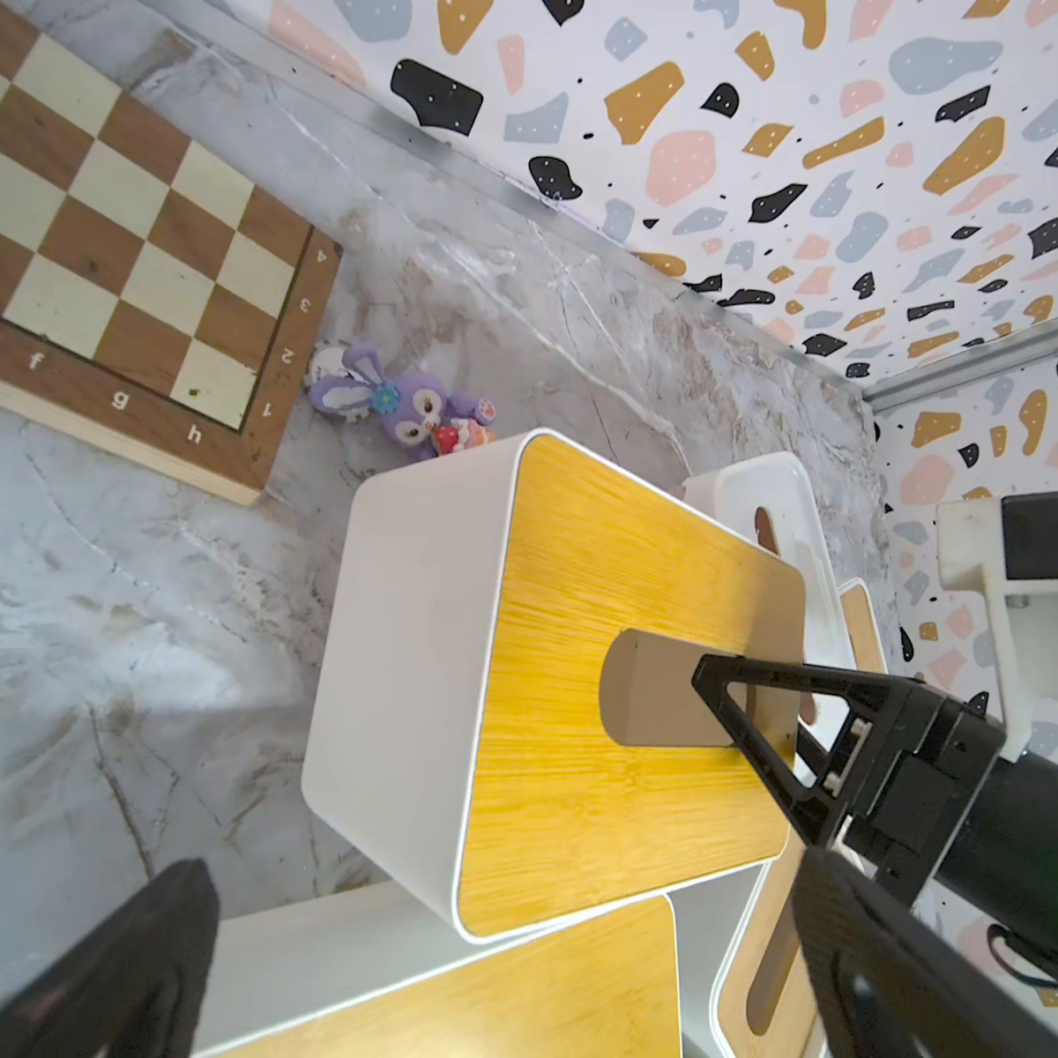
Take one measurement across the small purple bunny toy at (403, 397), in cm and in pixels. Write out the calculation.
Actual span ≈ 3.2 cm
Opposite edges: (386, 434), (416, 371)
Span in the image = √((416 - 386)² + (434 - 371)²) = 70 px
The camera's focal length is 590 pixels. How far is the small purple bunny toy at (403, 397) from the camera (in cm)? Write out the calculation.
Distance = focal length × actual span / span in the image = 590 × 3.2 / 70 = 27.0 cm
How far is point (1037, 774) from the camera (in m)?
0.205
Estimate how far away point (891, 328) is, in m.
0.641
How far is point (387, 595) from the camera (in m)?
0.199
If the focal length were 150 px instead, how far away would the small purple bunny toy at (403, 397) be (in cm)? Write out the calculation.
Distance = focal length × actual span / span in the image = 150 × 3.2 / 70 = 6.9 cm
